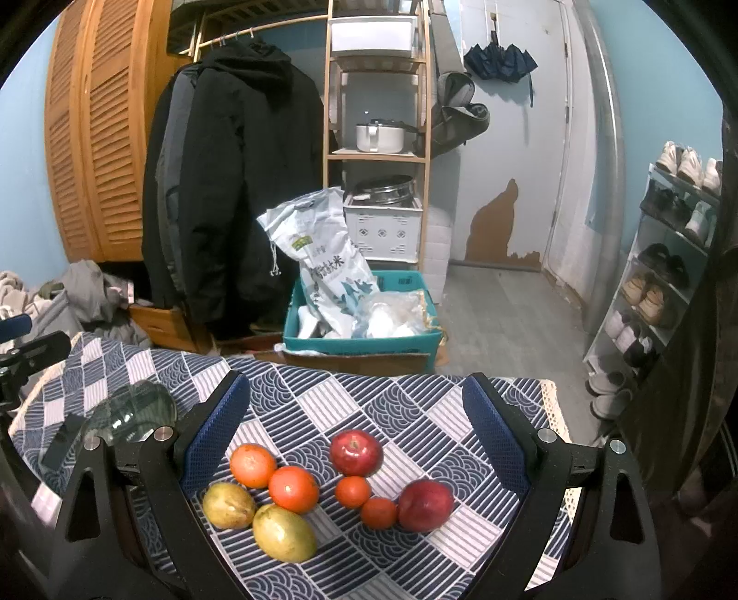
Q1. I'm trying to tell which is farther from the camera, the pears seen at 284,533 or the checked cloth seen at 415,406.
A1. The checked cloth

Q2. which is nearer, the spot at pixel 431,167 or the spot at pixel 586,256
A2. The spot at pixel 431,167

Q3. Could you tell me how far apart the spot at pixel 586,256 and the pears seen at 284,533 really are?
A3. 180.4cm

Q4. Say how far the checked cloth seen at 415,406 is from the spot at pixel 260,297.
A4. 51.8cm

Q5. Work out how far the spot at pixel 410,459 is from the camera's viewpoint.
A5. 36.3cm

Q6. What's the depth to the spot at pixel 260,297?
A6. 75.6cm

